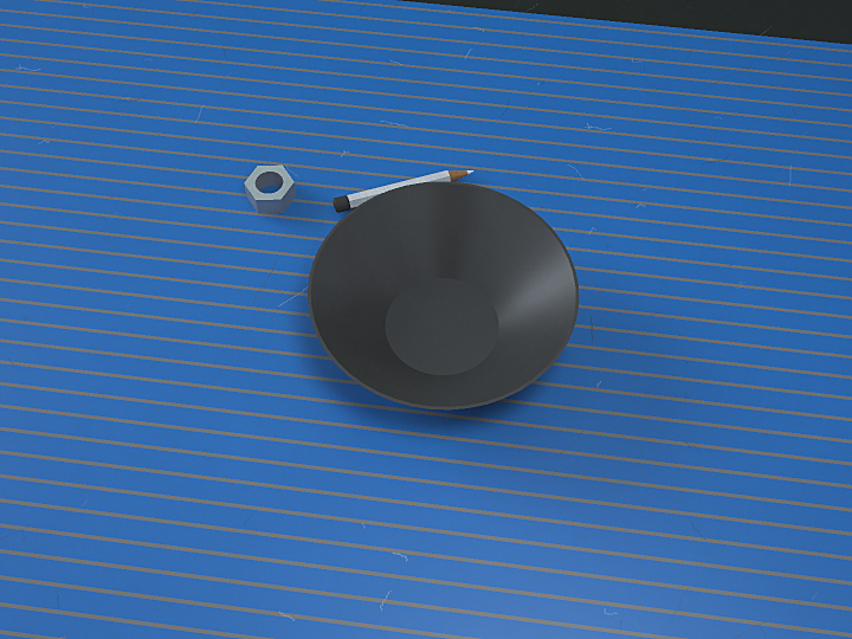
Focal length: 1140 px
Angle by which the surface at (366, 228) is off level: 45°
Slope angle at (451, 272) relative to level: 42°
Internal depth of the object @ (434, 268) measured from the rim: 3.7 centimetres
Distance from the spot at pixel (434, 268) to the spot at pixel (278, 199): 10.2 centimetres
